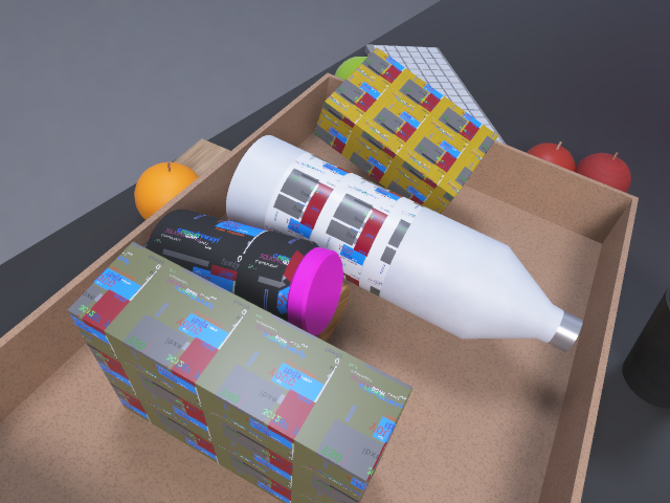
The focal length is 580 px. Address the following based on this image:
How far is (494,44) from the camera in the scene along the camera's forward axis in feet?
3.521

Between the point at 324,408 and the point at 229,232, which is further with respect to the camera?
the point at 229,232

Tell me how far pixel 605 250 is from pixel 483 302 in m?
0.290

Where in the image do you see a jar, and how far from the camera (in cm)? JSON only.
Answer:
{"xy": [254, 265], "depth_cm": 41.5}

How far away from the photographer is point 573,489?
397 millimetres

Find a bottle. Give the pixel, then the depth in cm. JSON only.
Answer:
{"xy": [396, 246], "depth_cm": 47.0}

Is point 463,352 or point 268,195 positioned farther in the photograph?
point 463,352

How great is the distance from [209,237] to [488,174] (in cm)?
41.0

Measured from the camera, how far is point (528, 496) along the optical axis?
46.5 centimetres

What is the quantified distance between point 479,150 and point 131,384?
1.319 ft

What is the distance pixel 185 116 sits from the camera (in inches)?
80.68

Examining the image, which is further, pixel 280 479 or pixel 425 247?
pixel 425 247

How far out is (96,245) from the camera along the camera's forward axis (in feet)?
1.913

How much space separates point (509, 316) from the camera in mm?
462

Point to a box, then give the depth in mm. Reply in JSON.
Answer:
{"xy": [239, 380], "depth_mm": 324}

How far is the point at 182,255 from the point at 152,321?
10.2 cm

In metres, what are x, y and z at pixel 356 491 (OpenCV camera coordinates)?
(0.012, 0.132, 0.320)

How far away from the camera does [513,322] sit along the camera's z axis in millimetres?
465

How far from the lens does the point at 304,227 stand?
0.491 metres

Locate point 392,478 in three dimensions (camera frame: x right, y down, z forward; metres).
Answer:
(0.045, 0.178, 0.458)
